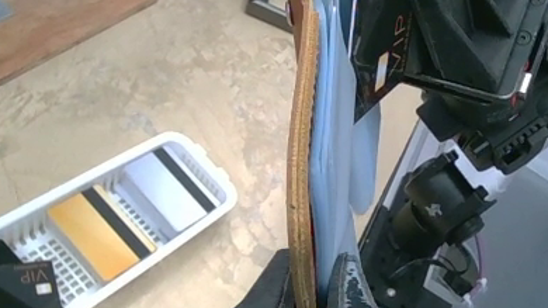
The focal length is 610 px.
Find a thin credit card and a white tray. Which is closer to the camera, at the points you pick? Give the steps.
Thin credit card: pixel (0, 297), depth: about 46.8 cm
White tray: pixel (20, 228), depth: about 51.9 cm
Comparison: 46.8 < 51.9
Answer: thin credit card
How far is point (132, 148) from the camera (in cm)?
64.2
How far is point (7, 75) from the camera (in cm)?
61.6
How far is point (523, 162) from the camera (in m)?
0.388
